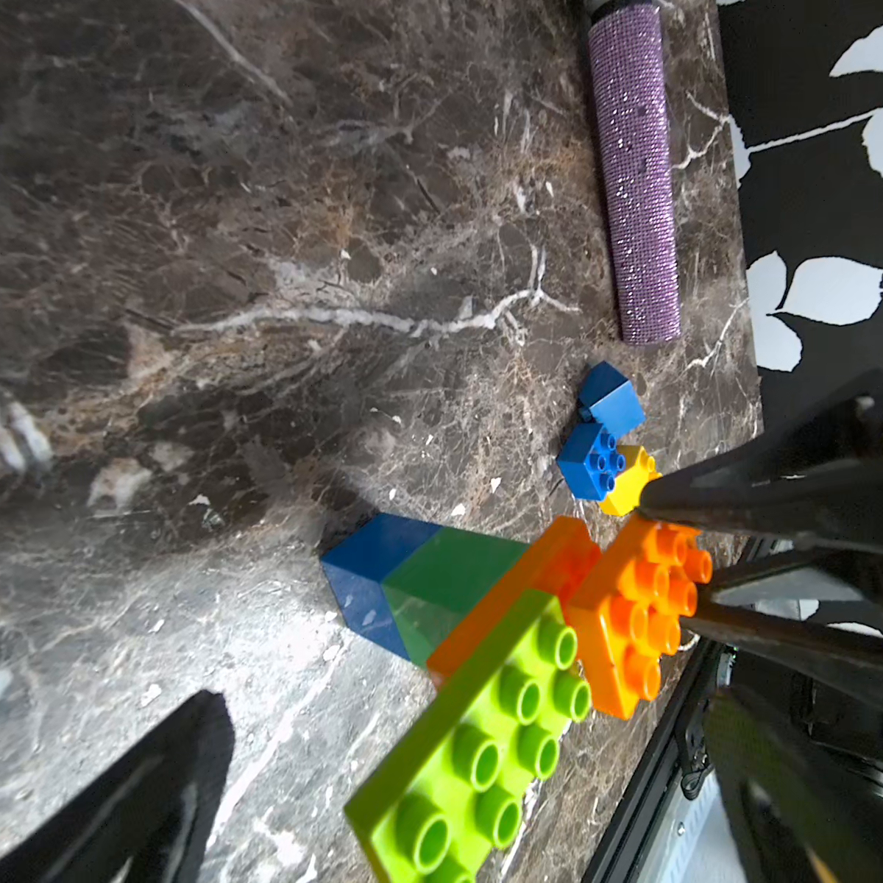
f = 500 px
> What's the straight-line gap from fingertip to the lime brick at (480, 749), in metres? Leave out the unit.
0.012
